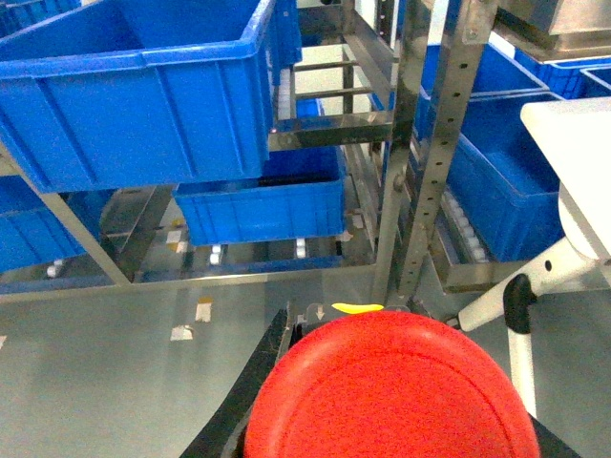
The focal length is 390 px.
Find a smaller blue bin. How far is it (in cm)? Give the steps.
Pixel: (259, 209)
Edge pixels: (178, 205), (343, 190)
Size in the image = √((343 − 178)² + (205 − 190)²) = 166 px
Physical size ≈ 40.2 cm
Distance = focal length × physical size ÷ size in the image = 390 × 40.2 ÷ 166 = 94.4 cm
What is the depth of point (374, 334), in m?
0.064
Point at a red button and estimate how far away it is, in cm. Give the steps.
Pixel: (391, 391)
Edge pixels: (263, 384), (511, 384)
Size in the image = 511 − 263 = 248 px
Physical size ≈ 4.0 cm
Distance = focal length × physical size ÷ size in the image = 390 × 4.0 ÷ 248 = 6.3 cm
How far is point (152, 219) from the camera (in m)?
1.133
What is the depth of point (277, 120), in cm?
67.7
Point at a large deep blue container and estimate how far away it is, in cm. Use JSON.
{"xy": [134, 94], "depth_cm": 43.1}
